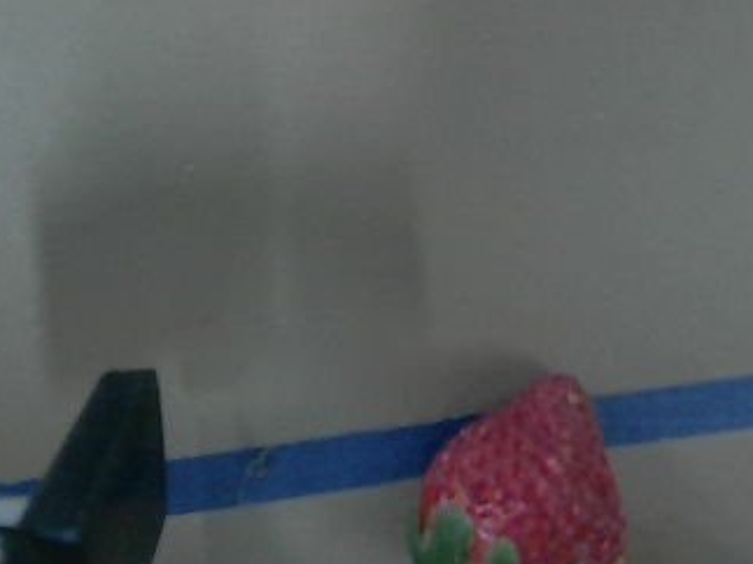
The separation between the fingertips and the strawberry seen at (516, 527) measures 1.8 centimeters.
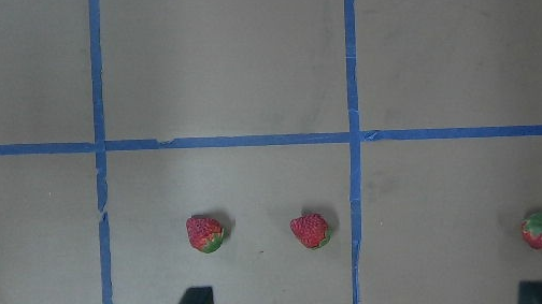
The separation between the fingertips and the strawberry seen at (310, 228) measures 29.8 centimeters.
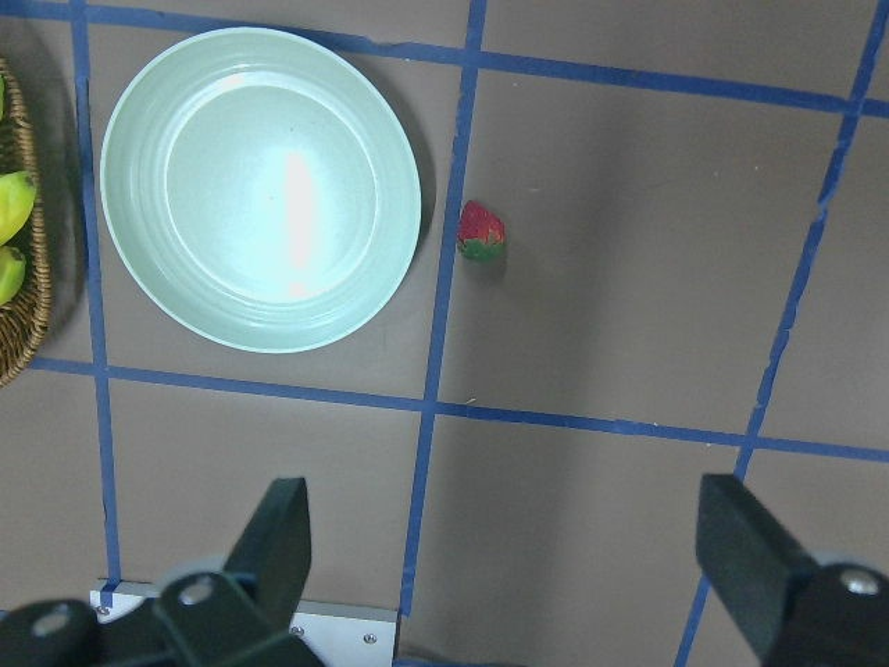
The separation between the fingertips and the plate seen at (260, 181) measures 31.8 centimeters.
